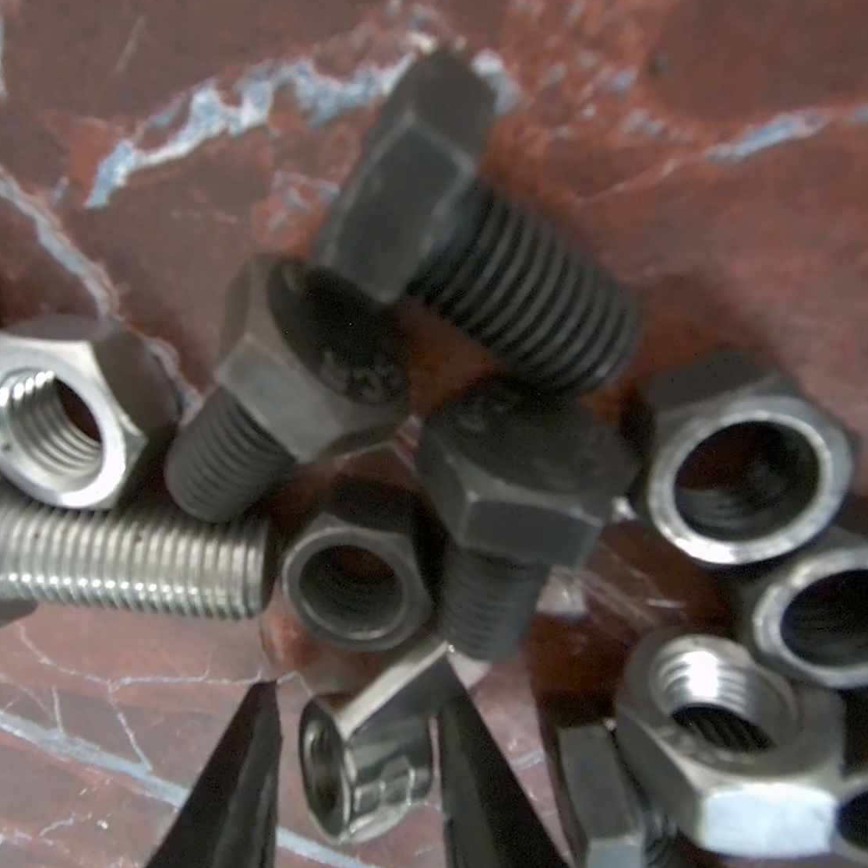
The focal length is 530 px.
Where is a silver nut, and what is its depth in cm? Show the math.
Position in the image: (69, 467)
Edge pixels: (26, 492), (111, 322)
Apparent span = sqrt((111 - 26)^2 + (492 - 322)^2) = 190 px
Physical span: about 2.7 cm
Depth = focal length * physical span / apparent span = 530 * 2.7 / 190 = 7.5 cm
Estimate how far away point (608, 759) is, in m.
0.074
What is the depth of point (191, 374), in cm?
7.8
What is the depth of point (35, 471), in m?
0.076
